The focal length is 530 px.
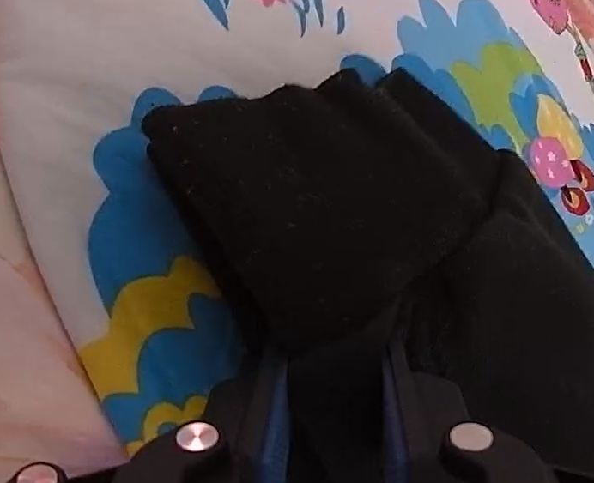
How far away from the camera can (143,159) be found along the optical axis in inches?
5.86

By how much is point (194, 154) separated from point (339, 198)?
1.66 inches

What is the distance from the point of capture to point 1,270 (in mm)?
117

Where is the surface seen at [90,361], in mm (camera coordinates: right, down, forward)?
(-52, 30, 123)

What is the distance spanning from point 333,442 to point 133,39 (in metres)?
0.13

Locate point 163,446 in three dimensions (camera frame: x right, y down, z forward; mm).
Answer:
(-21, 33, 78)

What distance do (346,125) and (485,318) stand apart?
0.238ft

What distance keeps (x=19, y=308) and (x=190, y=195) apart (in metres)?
0.06

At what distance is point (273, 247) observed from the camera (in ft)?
0.45

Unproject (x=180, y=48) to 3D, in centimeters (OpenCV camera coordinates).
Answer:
(-4.0, -6.4, 16.7)

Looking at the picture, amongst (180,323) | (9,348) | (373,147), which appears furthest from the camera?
(373,147)

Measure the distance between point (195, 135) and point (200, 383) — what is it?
0.07 metres

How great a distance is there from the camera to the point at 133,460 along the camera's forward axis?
74 mm

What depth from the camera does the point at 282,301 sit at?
12.9cm

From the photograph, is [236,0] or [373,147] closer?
[373,147]

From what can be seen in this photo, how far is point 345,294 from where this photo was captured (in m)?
0.13

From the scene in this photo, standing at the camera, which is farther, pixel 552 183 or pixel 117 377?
pixel 552 183

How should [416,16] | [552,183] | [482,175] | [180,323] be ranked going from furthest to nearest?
1. [552,183]
2. [416,16]
3. [482,175]
4. [180,323]

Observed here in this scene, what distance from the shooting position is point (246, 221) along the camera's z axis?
5.44 inches

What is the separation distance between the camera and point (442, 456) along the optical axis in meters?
0.08

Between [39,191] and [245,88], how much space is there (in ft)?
0.27

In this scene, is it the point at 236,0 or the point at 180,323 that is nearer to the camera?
the point at 180,323

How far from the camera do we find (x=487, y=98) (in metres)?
0.29
